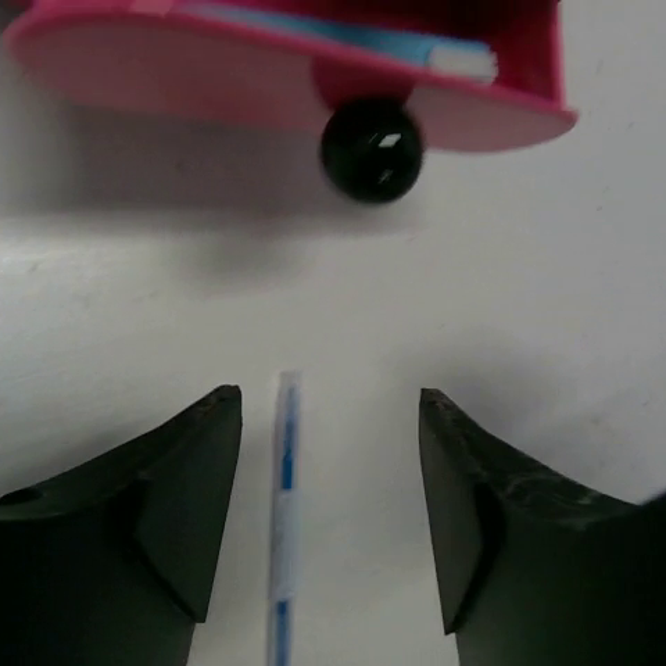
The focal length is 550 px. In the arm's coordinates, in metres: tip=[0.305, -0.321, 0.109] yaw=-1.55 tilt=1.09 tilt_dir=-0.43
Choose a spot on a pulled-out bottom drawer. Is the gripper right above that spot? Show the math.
Pulled-out bottom drawer: at (192, 83)
Where the gripper would land: (189, 387)
Gap right in the picture ≈ -0.038 m
Gap up in the picture ≈ 0.078 m
Picture right, in the arm's axes = (cos(yaw), sin(yaw)) = (cos(-1.55), sin(-1.55)) = (0.021, -1.000)
Picture up, in the arm's axes = (-sin(yaw), cos(yaw)) = (1.000, 0.021)
Move = gap right × picture right + gap up × picture up = -0.038 × (0.021, -1.000) + 0.078 × (1.000, 0.021) = (0.077, 0.040) m
Target = tip + move = (0.305, -0.321) + (0.077, 0.040) = (0.382, -0.281) m
Distance to move = √(0.077² + 0.040²) = 0.087 m
Lined up (within 0.02 m)? 0.087 ≥ 0.02, so no
